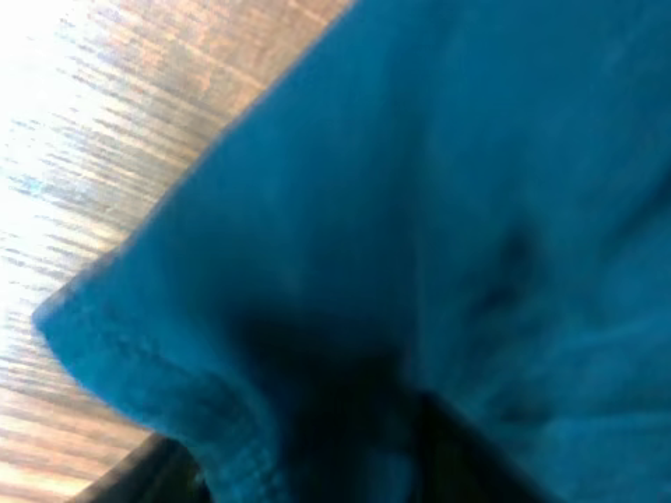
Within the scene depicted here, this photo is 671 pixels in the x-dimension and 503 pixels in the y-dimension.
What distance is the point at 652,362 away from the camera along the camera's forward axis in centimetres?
13.7

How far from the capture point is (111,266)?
0.268ft

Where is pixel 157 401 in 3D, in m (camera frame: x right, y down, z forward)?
(-0.035, 0.029, 0.087)

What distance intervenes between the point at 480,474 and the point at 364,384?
0.04 m

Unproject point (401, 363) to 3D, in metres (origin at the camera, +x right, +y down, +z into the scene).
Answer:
(0.015, 0.026, 0.105)

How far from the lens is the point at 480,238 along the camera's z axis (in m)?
0.10

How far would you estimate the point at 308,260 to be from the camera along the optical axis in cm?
9.2

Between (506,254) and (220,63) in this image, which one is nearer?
(220,63)

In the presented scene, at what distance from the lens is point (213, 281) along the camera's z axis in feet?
0.29

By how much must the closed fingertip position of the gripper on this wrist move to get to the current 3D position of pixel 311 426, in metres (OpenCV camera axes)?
(-0.002, 0.006, 0.007)

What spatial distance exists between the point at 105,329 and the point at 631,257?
0.412ft

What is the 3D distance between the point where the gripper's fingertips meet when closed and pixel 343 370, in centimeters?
1.1

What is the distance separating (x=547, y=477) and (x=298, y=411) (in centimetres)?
8.6

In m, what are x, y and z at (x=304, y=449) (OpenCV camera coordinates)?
(-0.007, 0.045, 0.102)

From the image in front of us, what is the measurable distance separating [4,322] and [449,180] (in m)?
0.09

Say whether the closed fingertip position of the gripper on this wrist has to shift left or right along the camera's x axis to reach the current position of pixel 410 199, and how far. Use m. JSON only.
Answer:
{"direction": "right", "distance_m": 0.019}

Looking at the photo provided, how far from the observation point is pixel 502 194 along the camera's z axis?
100 mm

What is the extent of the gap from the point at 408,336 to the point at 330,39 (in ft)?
0.21

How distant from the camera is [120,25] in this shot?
0.07m

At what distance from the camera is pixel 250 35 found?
3.12 inches

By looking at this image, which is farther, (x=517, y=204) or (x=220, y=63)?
(x=517, y=204)

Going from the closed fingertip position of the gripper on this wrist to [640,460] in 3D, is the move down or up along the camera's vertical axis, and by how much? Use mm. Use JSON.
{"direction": "down", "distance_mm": 35}

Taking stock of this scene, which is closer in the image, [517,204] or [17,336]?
[17,336]

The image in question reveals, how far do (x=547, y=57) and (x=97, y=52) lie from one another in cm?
8.6

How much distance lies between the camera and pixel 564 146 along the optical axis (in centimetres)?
10.1
